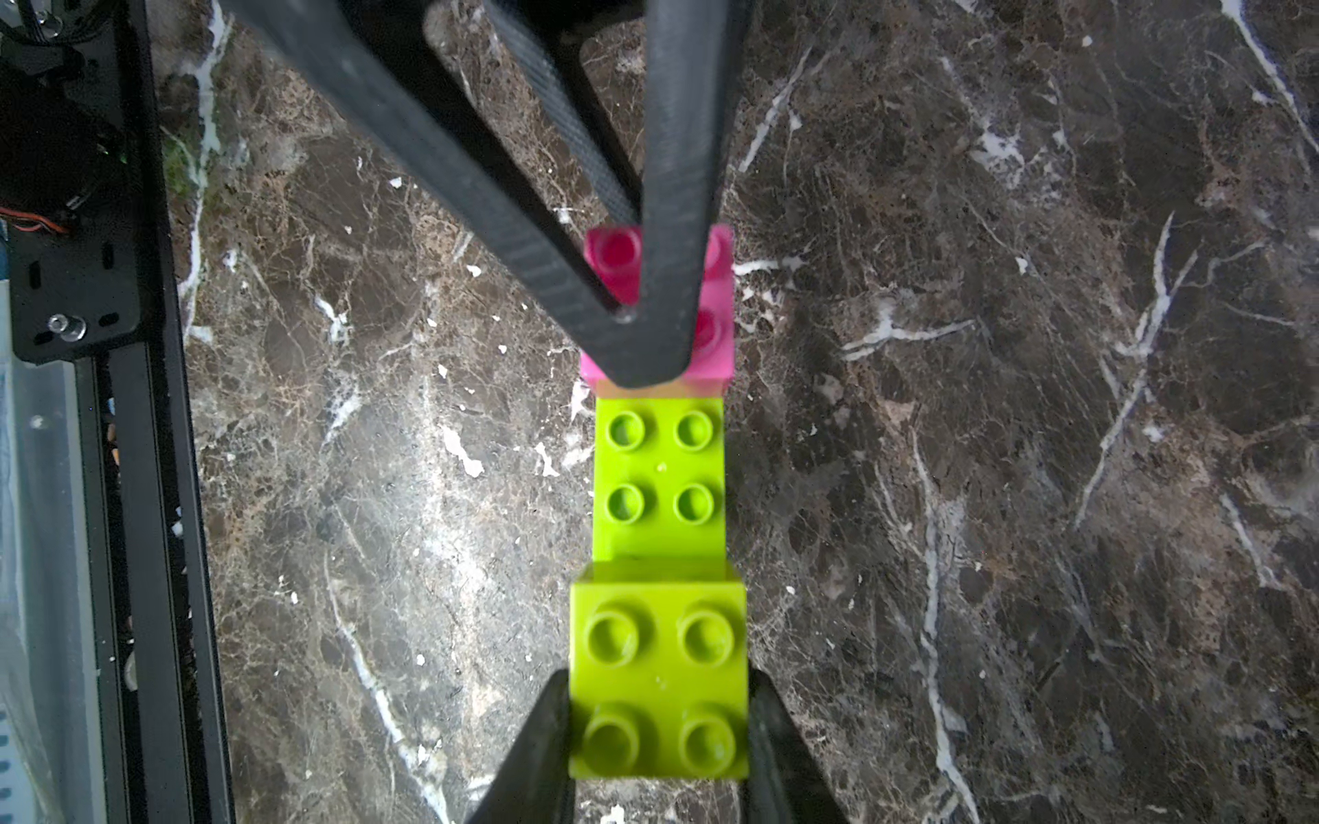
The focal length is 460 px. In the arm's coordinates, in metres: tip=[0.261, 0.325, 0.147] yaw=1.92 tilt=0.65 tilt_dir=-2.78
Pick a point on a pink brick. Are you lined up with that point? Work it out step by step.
Pink brick: pixel (611, 244)
Spot straight below the gripper: (657, 687)
Gap right in the picture ≈ -0.010 m
Gap up in the picture ≈ 0.083 m
Picture right, in the arm's axes = (cos(yaw), sin(yaw)) = (cos(1.92), sin(1.92)) = (-0.342, 0.940)
Picture up, in the arm's axes = (-sin(yaw), cos(yaw)) = (-0.940, -0.342)
Move = gap right · picture right + gap up · picture up = -0.010 · (-0.342, 0.940) + 0.083 · (-0.940, -0.342) = (-0.075, -0.038) m
New position = tip + move = (0.261, 0.325) + (-0.075, -0.038) = (0.186, 0.287) m
Distance to move = √((-0.075)² + (-0.038)²) = 0.084 m
Lined up (within 0.02 m)? 0.084 ≥ 0.02, so no
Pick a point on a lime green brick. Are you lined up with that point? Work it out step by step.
Lime green brick: pixel (657, 654)
Spot straight below the gripper: (657, 687)
Gap right in the picture ≈ 0.001 m
Gap up in the picture ≈ 0.010 m
Picture right, in the arm's axes = (cos(yaw), sin(yaw)) = (cos(1.92), sin(1.92)) = (-0.342, 0.940)
Picture up, in the arm's axes = (-sin(yaw), cos(yaw)) = (-0.940, -0.342)
Move = gap right · picture right + gap up · picture up = 0.001 · (-0.342, 0.940) + 0.010 · (-0.940, -0.342) = (-0.010, -0.002) m
New position = tip + move = (0.261, 0.325) + (-0.010, -0.002) = (0.251, 0.323) m
Distance to move = √((-0.010)² + (-0.002)²) = 0.010 m
Lined up (within 0.02 m)? 0.010 < 0.02, so yes
